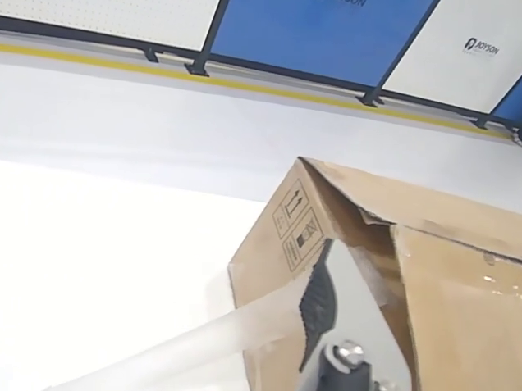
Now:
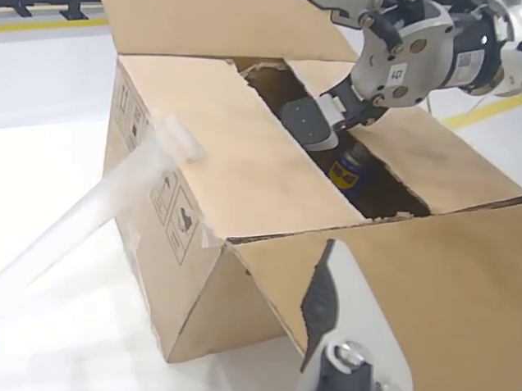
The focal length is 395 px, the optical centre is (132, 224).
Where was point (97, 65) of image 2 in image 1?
[207, 122]
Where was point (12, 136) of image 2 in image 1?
[149, 192]
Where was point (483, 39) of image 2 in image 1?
out of view
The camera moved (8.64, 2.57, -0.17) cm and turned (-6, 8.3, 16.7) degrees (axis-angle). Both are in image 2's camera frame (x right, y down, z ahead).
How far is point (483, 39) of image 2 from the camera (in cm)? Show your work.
Same point in image 1: out of view, so can't triangulate
Depth ≈ 25.9 cm
